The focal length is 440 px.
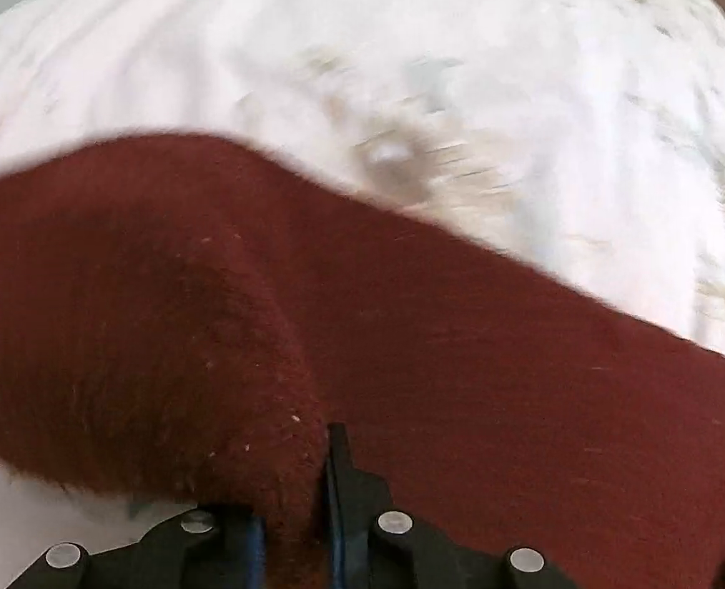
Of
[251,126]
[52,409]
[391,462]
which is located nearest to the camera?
[52,409]

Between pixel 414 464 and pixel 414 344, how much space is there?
50 mm

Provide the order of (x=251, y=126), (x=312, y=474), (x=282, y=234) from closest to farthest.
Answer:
(x=312, y=474) → (x=282, y=234) → (x=251, y=126)

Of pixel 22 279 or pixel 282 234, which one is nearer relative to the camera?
pixel 22 279

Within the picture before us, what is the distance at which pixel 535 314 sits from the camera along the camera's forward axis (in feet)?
0.694

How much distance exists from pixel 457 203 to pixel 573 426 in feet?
0.449

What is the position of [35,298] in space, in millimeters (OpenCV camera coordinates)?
(-113, 0, 122)

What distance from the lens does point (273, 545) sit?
82mm

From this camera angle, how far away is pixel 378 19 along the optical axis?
343mm

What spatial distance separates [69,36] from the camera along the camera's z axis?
263mm

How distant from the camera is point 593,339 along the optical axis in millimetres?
215

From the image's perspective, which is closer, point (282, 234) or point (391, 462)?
point (391, 462)

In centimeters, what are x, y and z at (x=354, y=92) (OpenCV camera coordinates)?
(-0.1, -13.6, 27.5)

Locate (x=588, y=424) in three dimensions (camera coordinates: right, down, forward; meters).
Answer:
(0.114, 0.061, 0.189)

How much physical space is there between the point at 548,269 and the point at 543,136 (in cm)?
13.6

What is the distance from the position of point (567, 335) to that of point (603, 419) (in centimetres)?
4.8

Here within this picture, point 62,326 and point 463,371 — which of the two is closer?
point 62,326

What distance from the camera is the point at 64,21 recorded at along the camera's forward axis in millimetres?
276

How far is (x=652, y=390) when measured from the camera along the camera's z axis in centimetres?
21.1

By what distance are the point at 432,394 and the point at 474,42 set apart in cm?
35.7

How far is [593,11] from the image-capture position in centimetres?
61.8

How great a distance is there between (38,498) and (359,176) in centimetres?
22.3

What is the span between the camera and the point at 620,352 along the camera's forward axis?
217mm
